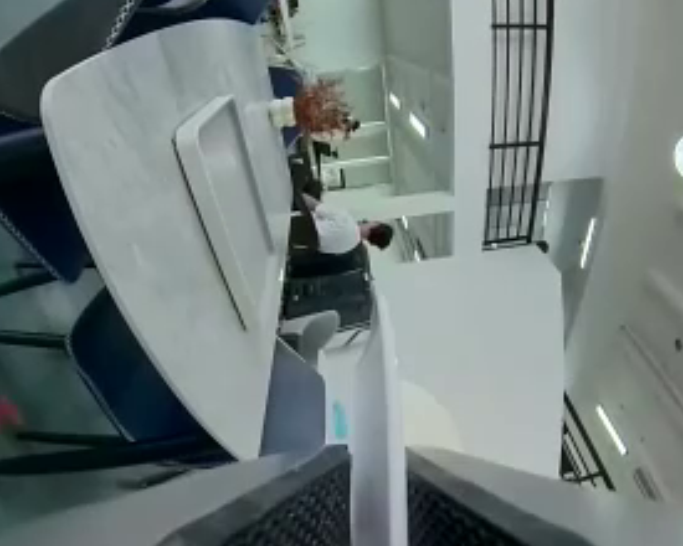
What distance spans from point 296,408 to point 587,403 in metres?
7.289

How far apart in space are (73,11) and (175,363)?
39.3 centimetres

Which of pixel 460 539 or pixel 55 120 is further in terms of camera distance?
pixel 55 120

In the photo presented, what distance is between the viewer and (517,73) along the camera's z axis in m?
3.861

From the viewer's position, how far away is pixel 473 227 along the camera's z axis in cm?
502.9

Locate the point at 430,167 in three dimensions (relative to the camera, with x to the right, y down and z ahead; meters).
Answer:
(1.291, -1.534, 5.226)

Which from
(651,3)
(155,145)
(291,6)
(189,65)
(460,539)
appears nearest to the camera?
(460,539)

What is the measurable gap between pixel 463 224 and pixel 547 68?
2.296m

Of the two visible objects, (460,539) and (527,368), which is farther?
(527,368)

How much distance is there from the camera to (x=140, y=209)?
0.374 m

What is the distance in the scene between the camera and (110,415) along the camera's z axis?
682 millimetres

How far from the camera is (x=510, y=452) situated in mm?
3036

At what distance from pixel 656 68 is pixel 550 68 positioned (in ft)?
4.647

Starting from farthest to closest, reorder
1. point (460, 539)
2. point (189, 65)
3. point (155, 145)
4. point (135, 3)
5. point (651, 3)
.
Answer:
1. point (651, 3)
2. point (189, 65)
3. point (155, 145)
4. point (135, 3)
5. point (460, 539)

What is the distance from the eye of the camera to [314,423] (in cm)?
91.8

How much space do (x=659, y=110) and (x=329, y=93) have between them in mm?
4928

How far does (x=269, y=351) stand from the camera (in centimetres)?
81.1

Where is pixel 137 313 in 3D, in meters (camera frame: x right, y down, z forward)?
(-0.200, 0.041, 0.347)

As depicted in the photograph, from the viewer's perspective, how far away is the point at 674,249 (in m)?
4.036

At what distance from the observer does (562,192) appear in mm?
4976

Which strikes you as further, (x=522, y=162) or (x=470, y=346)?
(x=522, y=162)

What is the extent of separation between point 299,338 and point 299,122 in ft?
3.395

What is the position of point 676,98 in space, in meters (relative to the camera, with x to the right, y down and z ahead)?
(4.001, -2.089, 3.283)
